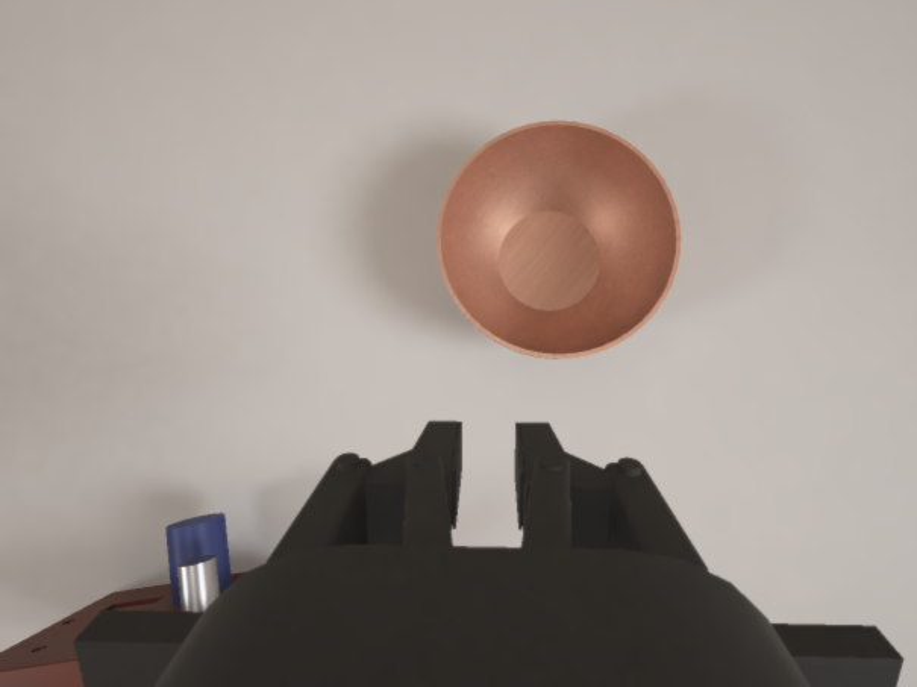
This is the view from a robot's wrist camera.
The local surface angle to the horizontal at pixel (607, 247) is 37 deg.
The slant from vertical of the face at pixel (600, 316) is 42 deg.
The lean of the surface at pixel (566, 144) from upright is 13 deg.
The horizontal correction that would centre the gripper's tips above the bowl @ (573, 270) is 7.9 cm.
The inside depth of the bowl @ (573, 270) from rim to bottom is 4.4 cm.
